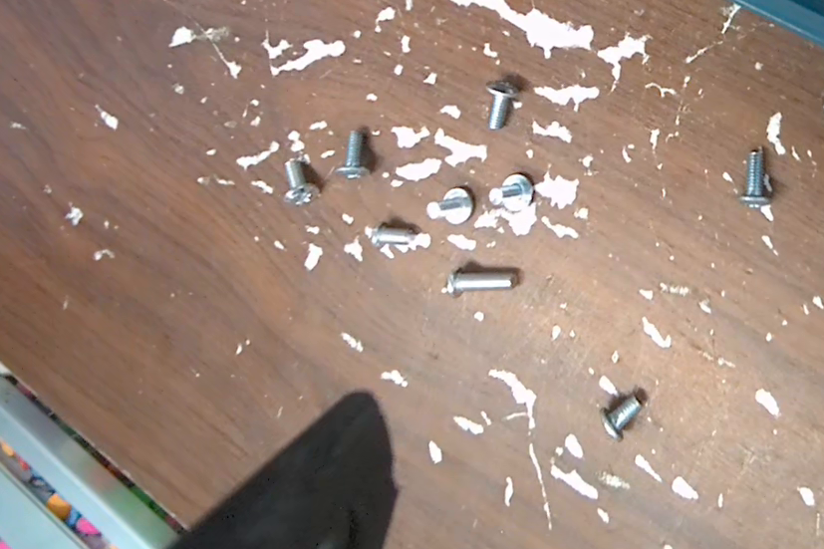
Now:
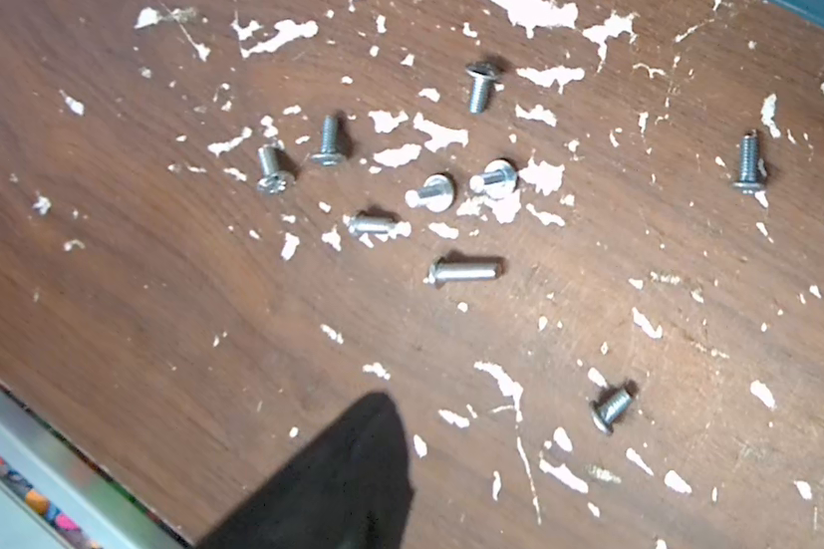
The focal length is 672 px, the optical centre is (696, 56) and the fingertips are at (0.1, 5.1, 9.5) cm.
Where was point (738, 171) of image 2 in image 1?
[745, 186]
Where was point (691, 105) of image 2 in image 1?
[700, 122]
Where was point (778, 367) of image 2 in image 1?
[782, 375]
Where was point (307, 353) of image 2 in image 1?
[327, 360]
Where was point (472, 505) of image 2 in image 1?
[485, 511]
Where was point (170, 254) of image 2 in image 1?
[197, 264]
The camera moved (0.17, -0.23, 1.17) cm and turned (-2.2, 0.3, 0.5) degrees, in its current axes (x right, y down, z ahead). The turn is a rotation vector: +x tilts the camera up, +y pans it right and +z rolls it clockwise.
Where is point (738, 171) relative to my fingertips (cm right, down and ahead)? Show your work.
In image 1: (745, 186)
Lens distortion: small, but non-square pixels can throw off triangulation
Estimated depth ≈ 21.0 cm
Right of the camera ≈ 1.3 cm
Down from the camera ≈ 3.4 cm
Offset = (right, down, depth) − fingertips = (1.3, 3.4, 21.0) − (0.1, 5.1, 9.5) = (1.2, -1.7, 11.5) cm
Between the fingers? no
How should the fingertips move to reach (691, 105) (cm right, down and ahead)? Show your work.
In image 1: (700, 122)
Lens distortion: small
With the camera's turn undone = (700, 122) rotated by (2.2, -0.3, -0.5) degrees = (697, 96)
Shift in y = 96 − 105 = -9 px, too small to triangulate
Estimated depth ≈ 21.6 cm
Right of the camera = (x − centre x) × depth ÷ focal length = (691 − 696) × 21.6 ÷ 672 = -0.2 cm
Down from the camera = (y − centre y) × depth ÷ focal length = (105 − 56) × 21.6 ÷ 672 = 1.6 cm
Offset = (right, down, depth) − fingertips = (-0.2, 1.6, 21.6) − (0.1, 5.1, 9.5) = (-0.3, -3.5, 12.1) cm
Between the fingers? no
